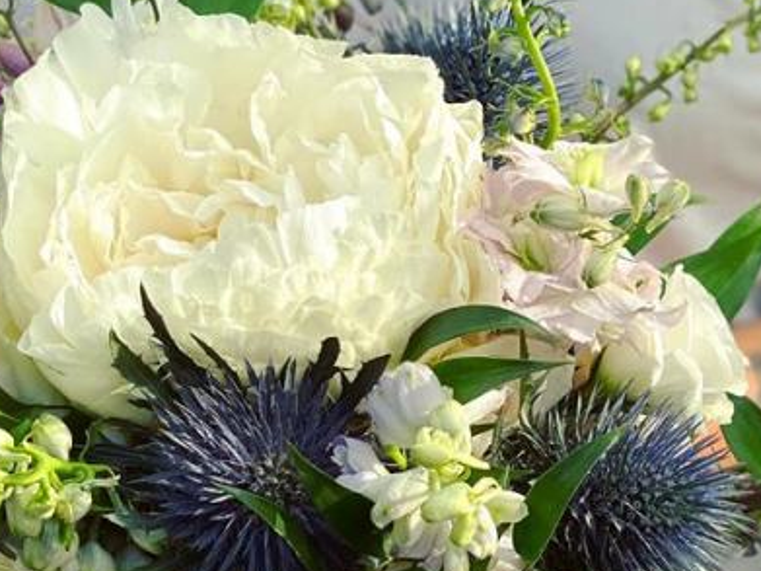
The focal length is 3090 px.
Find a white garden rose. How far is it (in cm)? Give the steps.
Pixel: (230, 191)
Opposite edges: (4, 195), (475, 195)
Size in pixels = 475 - 4 = 471 px
True size ≈ 11.6 cm
Depth = focal length · true size / size in pixels = 3090 · 11.6 / 471 = 76.1 cm
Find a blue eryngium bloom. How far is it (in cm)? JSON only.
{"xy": [232, 456], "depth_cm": 74.6}
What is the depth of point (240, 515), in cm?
75.4
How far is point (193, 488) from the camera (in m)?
0.751
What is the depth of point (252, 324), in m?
0.744
